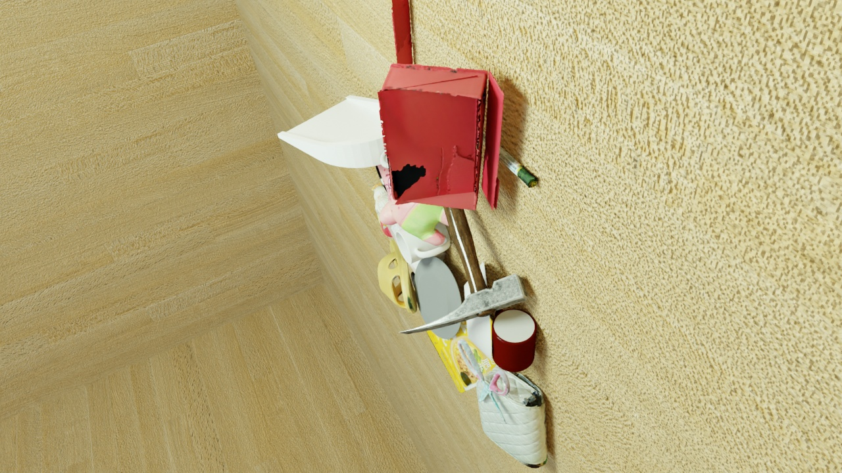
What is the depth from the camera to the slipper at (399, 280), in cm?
141.8
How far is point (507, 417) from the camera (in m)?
1.125
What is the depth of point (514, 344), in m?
0.990
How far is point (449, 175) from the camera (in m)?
0.686
